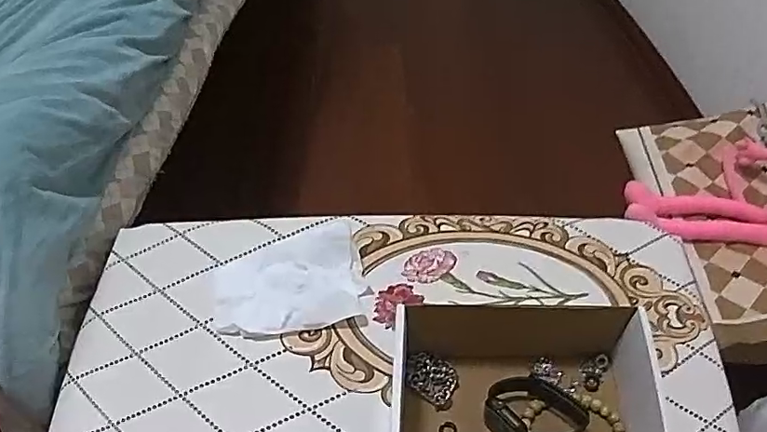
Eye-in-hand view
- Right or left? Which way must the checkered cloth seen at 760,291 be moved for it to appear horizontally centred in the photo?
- Left
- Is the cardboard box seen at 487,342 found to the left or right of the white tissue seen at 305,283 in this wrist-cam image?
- Right
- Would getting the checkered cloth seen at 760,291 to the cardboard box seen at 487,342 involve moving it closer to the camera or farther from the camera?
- Closer
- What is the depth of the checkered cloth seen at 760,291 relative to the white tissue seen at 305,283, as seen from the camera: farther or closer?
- Farther
